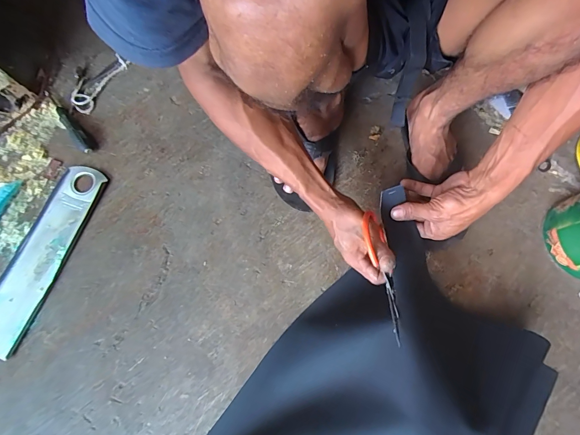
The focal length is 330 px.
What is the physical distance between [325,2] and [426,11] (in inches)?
10.61

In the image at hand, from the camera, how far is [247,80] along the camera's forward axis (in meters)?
0.228

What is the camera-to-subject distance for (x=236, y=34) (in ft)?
0.651

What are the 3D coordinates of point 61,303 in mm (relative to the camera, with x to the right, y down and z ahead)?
(-348, 132, 542)

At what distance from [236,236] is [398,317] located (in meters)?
0.290

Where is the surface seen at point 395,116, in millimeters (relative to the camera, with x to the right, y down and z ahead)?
(175, -166, 535)

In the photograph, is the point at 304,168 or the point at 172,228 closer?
the point at 304,168

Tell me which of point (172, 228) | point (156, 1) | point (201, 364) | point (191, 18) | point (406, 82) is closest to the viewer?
point (156, 1)

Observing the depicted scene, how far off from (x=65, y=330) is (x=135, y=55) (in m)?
0.448

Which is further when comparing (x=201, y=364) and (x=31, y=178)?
(x=31, y=178)

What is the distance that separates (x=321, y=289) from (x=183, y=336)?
0.225 metres

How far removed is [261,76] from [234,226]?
371 mm

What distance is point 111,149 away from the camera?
0.609 meters

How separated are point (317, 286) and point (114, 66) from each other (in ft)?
1.840

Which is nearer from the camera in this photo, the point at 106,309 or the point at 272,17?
the point at 272,17

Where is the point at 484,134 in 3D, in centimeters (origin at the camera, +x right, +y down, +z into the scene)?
(37.5, -15.9, 60.9)

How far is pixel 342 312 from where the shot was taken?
1.576 feet

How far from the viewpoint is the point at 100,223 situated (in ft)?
1.897

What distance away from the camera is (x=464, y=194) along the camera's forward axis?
0.412 meters

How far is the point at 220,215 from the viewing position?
57.4cm

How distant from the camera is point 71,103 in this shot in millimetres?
630

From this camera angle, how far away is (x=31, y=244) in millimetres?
569

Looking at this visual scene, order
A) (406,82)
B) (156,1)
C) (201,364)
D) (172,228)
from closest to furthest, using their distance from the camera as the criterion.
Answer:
1. (156,1)
2. (406,82)
3. (201,364)
4. (172,228)
